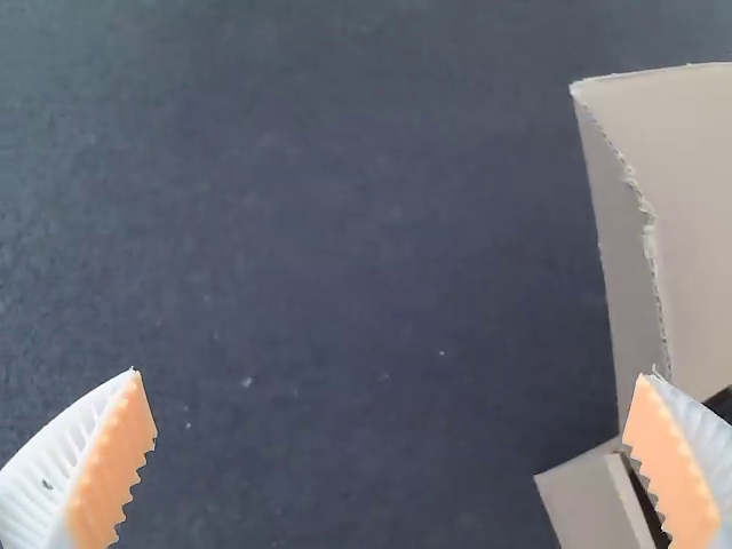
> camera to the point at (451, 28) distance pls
39 cm
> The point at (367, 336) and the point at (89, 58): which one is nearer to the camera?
The point at (367, 336)
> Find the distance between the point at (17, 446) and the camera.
26 cm
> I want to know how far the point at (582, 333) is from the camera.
32 cm
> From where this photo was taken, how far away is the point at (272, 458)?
28 cm
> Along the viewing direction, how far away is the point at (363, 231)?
32 cm
